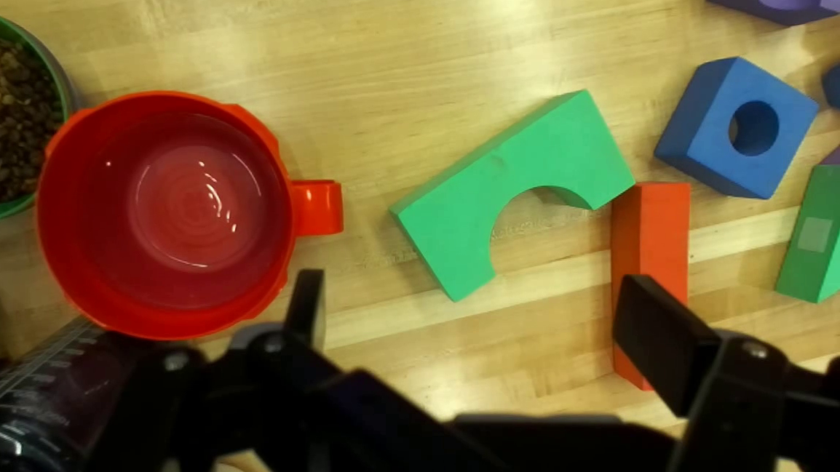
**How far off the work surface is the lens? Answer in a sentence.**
It's 14.9 inches up.

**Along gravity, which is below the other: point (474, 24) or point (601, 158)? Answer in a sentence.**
Point (474, 24) is lower.

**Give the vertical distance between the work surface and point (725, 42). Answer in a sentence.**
It's 0.0 inches up.

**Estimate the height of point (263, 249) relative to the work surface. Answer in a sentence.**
It's 0.6 inches up.

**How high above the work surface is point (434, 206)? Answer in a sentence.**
It's 1.3 inches up.

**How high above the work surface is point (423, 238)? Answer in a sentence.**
Its height is 1.4 inches.

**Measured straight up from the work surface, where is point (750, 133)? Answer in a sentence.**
It's 0.6 inches up.

